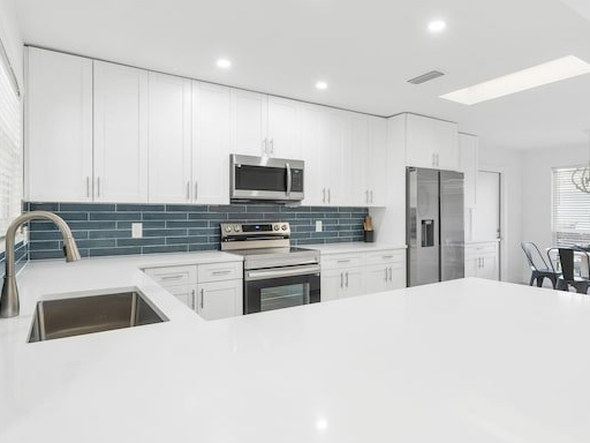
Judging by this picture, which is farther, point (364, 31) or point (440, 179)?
point (440, 179)

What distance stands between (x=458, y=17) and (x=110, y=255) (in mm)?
2962

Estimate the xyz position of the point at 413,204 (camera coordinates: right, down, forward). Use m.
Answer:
(1.27, -0.18, 3.99)

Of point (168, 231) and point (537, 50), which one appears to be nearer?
point (537, 50)

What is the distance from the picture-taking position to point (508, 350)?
0.95 metres

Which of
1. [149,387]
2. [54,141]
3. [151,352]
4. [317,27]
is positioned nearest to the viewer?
[149,387]

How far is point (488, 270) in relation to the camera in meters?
5.60

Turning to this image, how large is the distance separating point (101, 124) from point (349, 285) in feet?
8.07

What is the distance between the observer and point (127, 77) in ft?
9.47

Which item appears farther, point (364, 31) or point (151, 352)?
point (364, 31)

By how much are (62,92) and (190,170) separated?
995 millimetres

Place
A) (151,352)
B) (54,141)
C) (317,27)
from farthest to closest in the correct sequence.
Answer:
(54,141) → (317,27) → (151,352)

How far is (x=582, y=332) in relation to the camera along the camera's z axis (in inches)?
42.9

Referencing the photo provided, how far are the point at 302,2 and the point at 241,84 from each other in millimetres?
1347

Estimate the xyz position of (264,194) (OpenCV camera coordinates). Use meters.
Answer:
(-0.27, -0.24, 3.39)

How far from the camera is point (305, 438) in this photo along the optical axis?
1.88ft

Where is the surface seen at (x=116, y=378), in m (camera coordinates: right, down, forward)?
(-0.37, 0.33, 0.82)

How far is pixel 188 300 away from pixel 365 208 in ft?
8.21

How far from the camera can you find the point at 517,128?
187 inches

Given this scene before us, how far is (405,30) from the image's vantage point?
2260mm

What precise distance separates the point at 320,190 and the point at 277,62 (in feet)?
4.57

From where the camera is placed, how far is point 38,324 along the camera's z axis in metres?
1.53

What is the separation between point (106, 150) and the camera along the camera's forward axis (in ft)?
9.30
